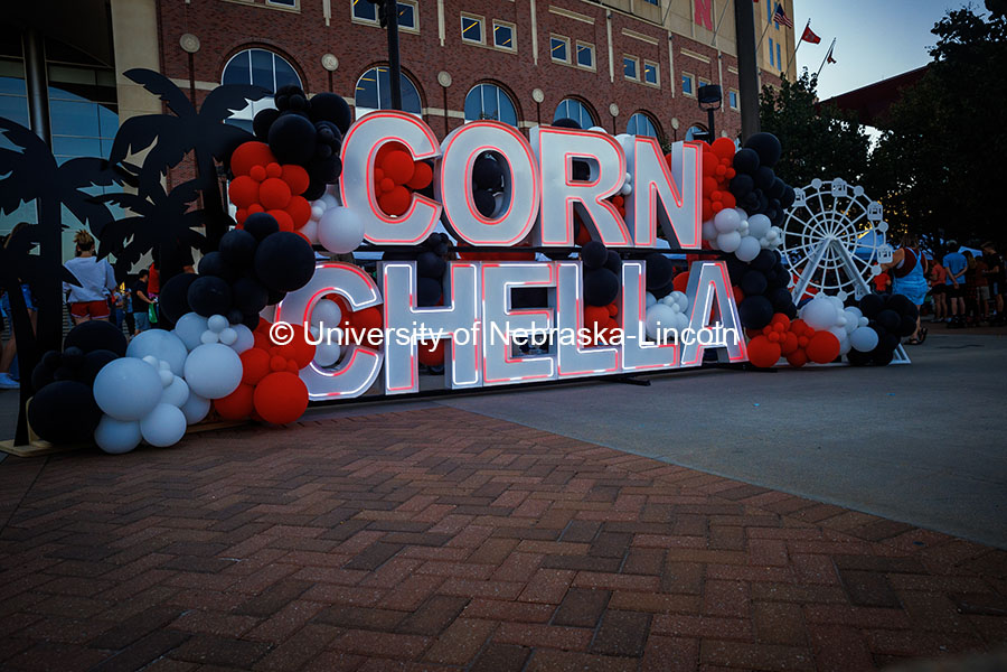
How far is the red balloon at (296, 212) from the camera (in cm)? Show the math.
Endpoints: (297, 195), (297, 229)
Physical size ≈ 28.1 cm
Size in pixels = 229 − 195 = 34 px
Focal length ≈ 670 px
Distance from the camera = focal length × physical size / size in pixels = 670 × 28.1 / 34 = 553.7 cm
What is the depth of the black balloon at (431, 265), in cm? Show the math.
Endpoints: (416, 265), (446, 265)
Physical size ≈ 28.7 cm
Size in pixels = 446 − 416 = 30 px
Distance from the camera = focal length × physical size / size in pixels = 670 × 28.7 / 30 = 641.0 cm
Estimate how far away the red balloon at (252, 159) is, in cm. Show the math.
Endpoints: (230, 168), (269, 148)
Physical size ≈ 35.2 cm
Size in pixels = √((269 − 230)² + (168 − 148)²) = 44 px
Distance from the camera = focal length × physical size / size in pixels = 670 × 35.2 / 44 = 536.0 cm
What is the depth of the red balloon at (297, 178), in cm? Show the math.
Endpoints: (295, 165), (295, 195)
Physical size ≈ 24.3 cm
Size in pixels = 195 − 165 = 30 px
Distance from the camera = focal length × physical size / size in pixels = 670 × 24.3 / 30 = 542.7 cm
